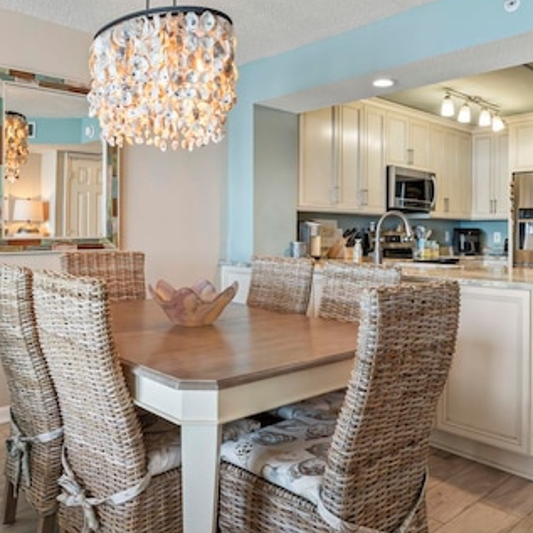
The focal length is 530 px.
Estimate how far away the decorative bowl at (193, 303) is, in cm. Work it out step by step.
Edges: (149, 287), (238, 289)
Actual size ≈ 34.9 cm
Size in pixels = √((238 − 149)² + (289 − 287)²) = 89 px
Depth = focal length × actual size / size in pixels = 530 × 34.9 / 89 = 207.8 cm
